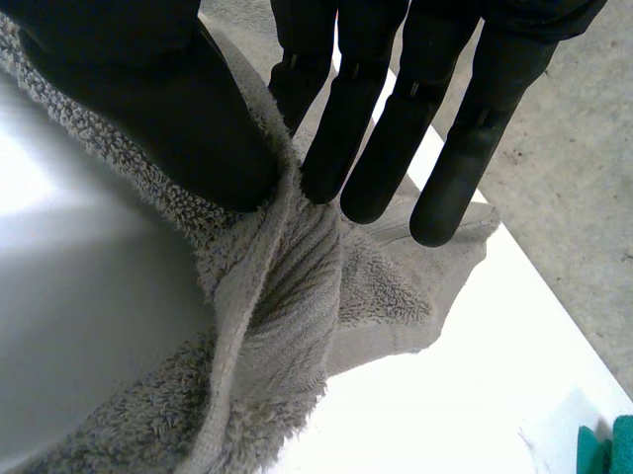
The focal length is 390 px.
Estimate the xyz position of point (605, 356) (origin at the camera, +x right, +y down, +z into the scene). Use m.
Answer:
(0.427, 0.180, 0.562)

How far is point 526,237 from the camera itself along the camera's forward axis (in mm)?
597

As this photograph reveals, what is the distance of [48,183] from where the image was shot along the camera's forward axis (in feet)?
0.446

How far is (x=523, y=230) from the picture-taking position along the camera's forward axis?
0.599 m

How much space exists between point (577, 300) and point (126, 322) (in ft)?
2.090

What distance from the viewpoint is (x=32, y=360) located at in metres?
0.109

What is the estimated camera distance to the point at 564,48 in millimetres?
533

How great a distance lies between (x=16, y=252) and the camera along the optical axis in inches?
4.71

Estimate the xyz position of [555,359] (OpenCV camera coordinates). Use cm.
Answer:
(25.7, 13.4, 41.0)

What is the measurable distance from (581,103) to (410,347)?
50.4 centimetres

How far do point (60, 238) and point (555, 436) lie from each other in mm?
361

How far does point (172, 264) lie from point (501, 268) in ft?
1.380

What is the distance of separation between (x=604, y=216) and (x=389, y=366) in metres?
0.499

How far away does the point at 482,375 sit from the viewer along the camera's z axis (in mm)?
276

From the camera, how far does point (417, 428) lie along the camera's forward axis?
200mm

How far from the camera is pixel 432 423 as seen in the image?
0.210 metres

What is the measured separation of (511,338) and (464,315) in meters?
0.082

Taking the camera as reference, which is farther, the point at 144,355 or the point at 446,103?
the point at 446,103

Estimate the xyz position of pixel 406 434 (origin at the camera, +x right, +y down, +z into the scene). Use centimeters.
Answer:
(4.6, 9.9, 19.1)

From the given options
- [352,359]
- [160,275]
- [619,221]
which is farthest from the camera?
[619,221]

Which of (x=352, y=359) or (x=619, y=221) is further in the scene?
(x=619, y=221)

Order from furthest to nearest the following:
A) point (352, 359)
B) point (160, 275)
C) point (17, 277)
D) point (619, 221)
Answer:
point (619, 221)
point (352, 359)
point (160, 275)
point (17, 277)
